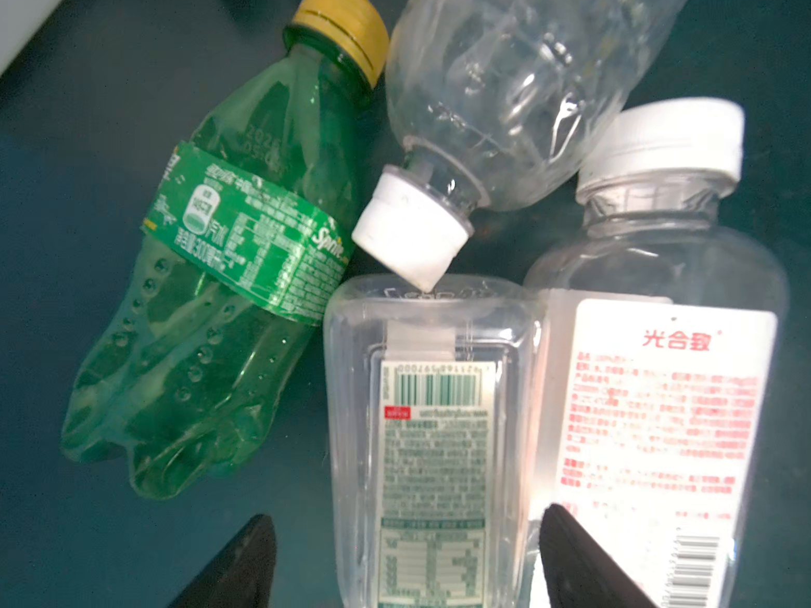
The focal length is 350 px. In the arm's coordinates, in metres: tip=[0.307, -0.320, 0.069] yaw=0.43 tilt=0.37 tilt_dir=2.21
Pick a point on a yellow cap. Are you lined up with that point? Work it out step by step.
Yellow cap: pixel (343, 24)
Going straight down, the gripper lands at: (398, 523)
Offset right in the picture ≈ -0.018 m
Offset up in the picture ≈ 0.134 m
Picture right, in the arm's axes = (cos(yaw), sin(yaw)) = (cos(0.43), sin(0.43)) = (0.909, 0.417)
Picture up, in the arm's axes = (-sin(yaw), cos(yaw)) = (-0.417, 0.909)
Move = offset right × picture right + offset up × picture up = -0.018 × (0.909, 0.417) + 0.134 × (-0.417, 0.909) = (-0.072, 0.114) m
Goal = tip + move = (0.307, -0.320) + (-0.072, 0.114) = (0.235, -0.206) m
Length of the move = √((-0.072)² + 0.114²) = 0.135 m
Lined up (within 0.02 m)? 0.135 ≥ 0.02, so no
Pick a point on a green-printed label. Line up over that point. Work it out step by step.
Green-printed label: pixel (433, 416)
Going straight down, the gripper lands at: (398, 523)
Offset right in the picture ≈ 0.009 m
Offset up in the picture ≈ 0.031 m
Picture right, in the arm's axes = (cos(yaw), sin(yaw)) = (cos(0.43), sin(0.43)) = (0.909, 0.417)
Picture up, in the arm's axes = (-sin(yaw), cos(yaw)) = (-0.417, 0.909)
Move = offset right × picture right + offset up × picture up = 0.009 × (0.909, 0.417) + 0.031 × (-0.417, 0.909) = (-0.005, 0.032) m
Goal = tip + move = (0.307, -0.320) + (-0.005, 0.032) = (0.302, -0.288) m
Length of the move = √((-0.005)² + 0.032²) = 0.032 m
Lined up before the move (within 0.02 m)? 0.032 ≥ 0.02, so no
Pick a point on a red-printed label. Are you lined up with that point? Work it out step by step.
Red-printed label: pixel (659, 389)
Going straight down, the gripper lands at: (398, 523)
Offset right in the picture ≈ 0.071 m
Offset up in the picture ≈ 0.033 m
Picture right, in the arm's axes = (cos(yaw), sin(yaw)) = (cos(0.43), sin(0.43)) = (0.909, 0.417)
Picture up, in the arm's axes = (-sin(yaw), cos(yaw)) = (-0.417, 0.909)
Move = offset right × picture right + offset up × picture up = 0.071 × (0.909, 0.417) + 0.033 × (-0.417, 0.909) = (0.051, 0.060) m
Goal = tip + move = (0.307, -0.320) + (0.051, 0.060) = (0.358, -0.260) m
Length of the move = √(0.051² + 0.060²) = 0.079 m
Lined up (within 0.02 m)? 0.079 ≥ 0.02, so no
